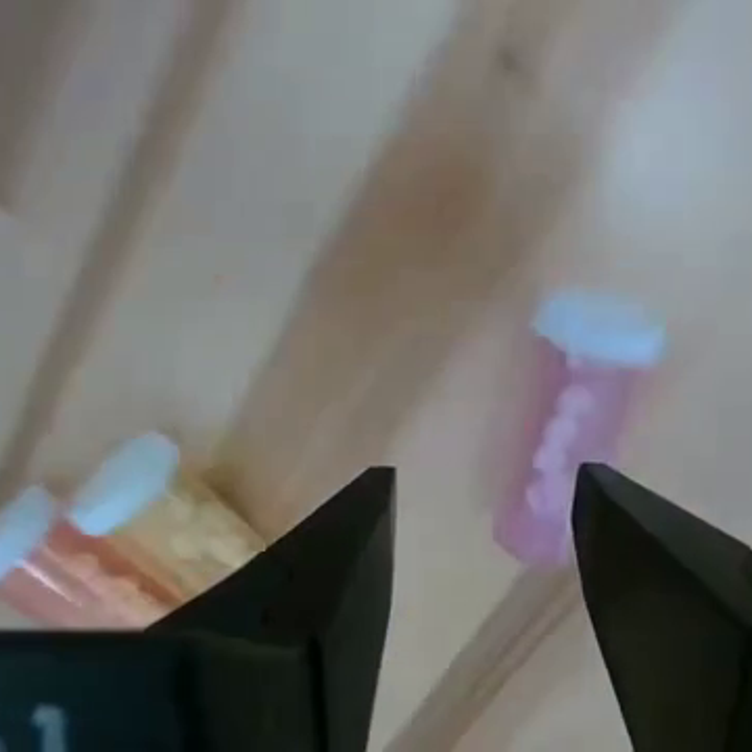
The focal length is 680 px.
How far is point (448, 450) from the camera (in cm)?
17.3
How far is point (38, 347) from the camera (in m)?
0.152
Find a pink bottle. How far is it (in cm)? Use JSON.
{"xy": [598, 337], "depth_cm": 16.2}
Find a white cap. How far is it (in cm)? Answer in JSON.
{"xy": [130, 481], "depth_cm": 15.8}
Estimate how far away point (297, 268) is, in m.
0.150
